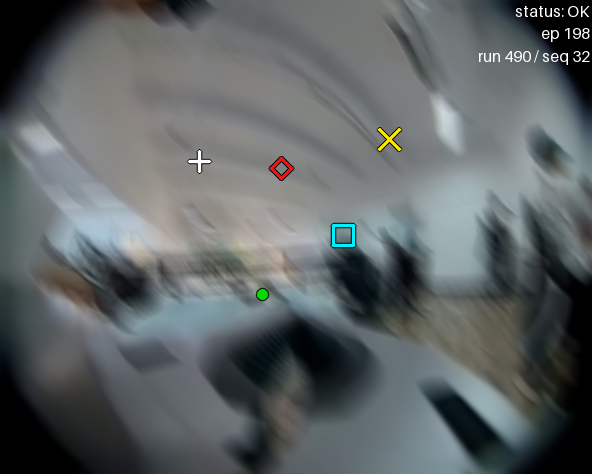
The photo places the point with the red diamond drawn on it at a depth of 4.15 m.
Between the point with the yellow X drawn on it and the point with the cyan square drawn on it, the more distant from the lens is the point with the cyan square drawn on it.
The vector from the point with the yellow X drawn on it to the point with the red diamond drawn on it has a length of 3.12 m.
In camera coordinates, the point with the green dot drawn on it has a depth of 0.87 m.
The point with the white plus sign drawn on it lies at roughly 3.25 m from the camera.
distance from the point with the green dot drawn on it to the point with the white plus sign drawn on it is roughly 4.38 m
